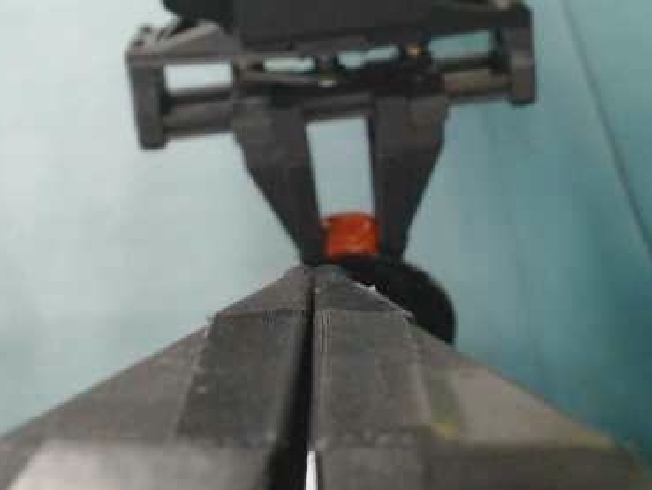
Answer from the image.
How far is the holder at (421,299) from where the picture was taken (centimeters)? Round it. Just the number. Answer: 42
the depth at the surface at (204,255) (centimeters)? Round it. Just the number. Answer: 53
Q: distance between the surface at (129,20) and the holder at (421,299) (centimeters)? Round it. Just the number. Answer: 35
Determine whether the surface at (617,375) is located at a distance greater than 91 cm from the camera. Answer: no
